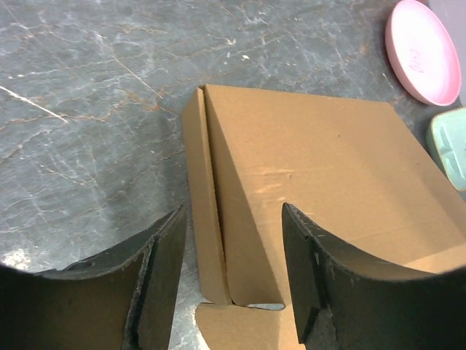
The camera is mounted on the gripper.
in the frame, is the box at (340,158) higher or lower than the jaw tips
higher
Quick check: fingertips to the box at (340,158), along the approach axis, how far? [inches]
3.7 inches
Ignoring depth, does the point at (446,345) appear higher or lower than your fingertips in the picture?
lower
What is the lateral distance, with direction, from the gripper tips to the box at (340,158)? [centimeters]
9.4 centimeters to the right
